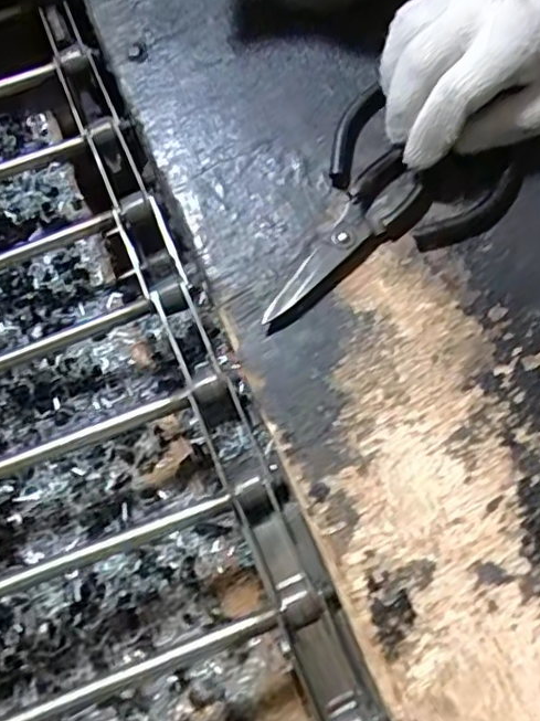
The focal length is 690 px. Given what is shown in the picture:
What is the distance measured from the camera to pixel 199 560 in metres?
0.46

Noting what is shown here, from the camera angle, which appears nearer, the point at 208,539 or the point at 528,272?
the point at 528,272

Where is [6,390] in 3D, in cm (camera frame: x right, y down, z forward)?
(-17.7, 1.9, 46.5)

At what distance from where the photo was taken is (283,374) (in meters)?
0.38

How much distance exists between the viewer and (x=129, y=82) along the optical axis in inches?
16.67

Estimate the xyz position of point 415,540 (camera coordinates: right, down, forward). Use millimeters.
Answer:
(73, 89, 356)

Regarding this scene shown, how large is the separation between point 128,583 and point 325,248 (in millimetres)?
247

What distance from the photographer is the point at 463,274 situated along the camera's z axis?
1.274 feet

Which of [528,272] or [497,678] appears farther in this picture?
[528,272]

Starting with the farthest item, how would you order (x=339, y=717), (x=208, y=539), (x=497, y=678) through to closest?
(x=208, y=539) > (x=339, y=717) > (x=497, y=678)

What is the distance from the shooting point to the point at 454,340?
0.38 m

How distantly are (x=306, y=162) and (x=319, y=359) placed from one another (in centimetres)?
12.2

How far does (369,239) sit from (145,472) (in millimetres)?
216

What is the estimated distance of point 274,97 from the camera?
1.372 ft

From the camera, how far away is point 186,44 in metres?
0.43

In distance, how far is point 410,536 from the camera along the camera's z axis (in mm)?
357

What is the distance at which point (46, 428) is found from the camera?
1.523ft

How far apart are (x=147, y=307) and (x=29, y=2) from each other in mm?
258

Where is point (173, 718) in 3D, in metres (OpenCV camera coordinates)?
(-0.059, 0.217, 0.444)

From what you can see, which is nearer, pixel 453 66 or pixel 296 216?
pixel 453 66

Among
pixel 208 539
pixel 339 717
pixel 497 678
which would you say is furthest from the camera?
pixel 208 539

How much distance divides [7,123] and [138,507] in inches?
13.00
